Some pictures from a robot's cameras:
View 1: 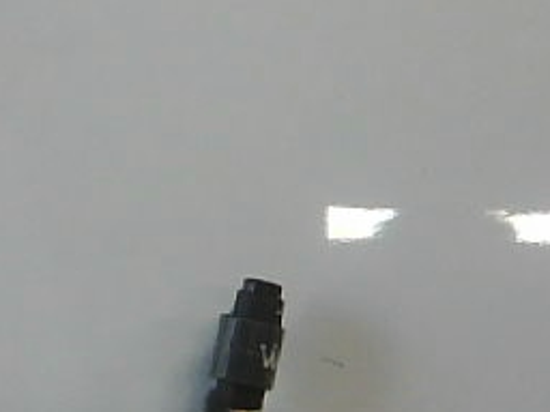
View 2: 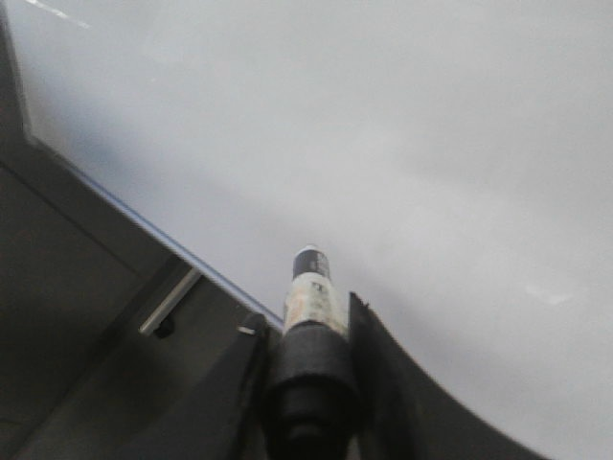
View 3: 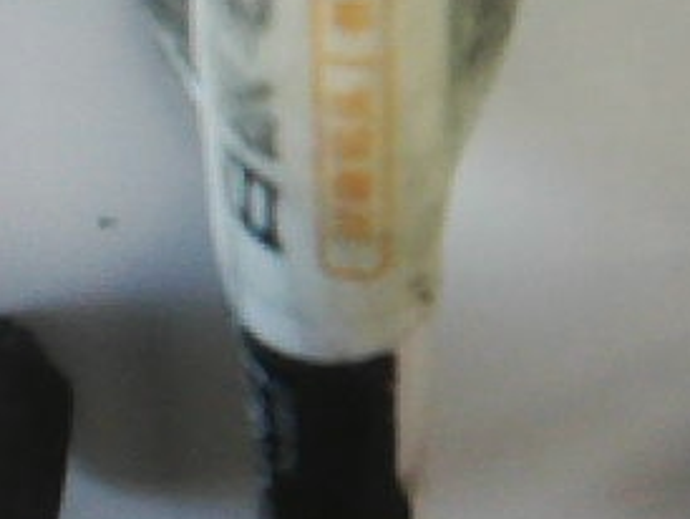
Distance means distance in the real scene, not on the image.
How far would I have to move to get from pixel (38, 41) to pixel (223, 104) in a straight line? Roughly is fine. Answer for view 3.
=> In the real scene, pixel (38, 41) and pixel (223, 104) are separated by 0.03 m, point to point.
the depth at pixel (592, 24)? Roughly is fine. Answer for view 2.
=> Pixel (592, 24) has a depth from the camera of 0.21 m.
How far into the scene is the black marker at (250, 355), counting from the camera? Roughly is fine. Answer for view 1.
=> The black marker at (250, 355) lies at roughly 0.33 m from the camera.
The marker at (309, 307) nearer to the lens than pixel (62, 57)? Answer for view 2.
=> Yes.
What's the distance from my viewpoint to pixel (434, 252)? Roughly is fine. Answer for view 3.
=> Along the camera's viewing axis, pixel (434, 252) is 0.10 m out.
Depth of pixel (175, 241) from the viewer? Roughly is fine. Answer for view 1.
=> The camera sees pixel (175, 241) at a depth of 0.36 m.
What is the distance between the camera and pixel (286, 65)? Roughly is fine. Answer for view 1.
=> The depth of pixel (286, 65) is 0.37 m.
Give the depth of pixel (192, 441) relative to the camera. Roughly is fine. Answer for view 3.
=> From where the picture was taken, pixel (192, 441) is about 0.14 m away.
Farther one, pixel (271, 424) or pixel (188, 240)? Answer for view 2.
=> Ranking pixel (271, 424) and pixel (188, 240) by depth, the farther comes out as pixel (188, 240).
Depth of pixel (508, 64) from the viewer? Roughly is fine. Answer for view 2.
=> Pixel (508, 64) is at a depth of 0.24 m.
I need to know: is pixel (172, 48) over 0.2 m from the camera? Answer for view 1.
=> Yes.
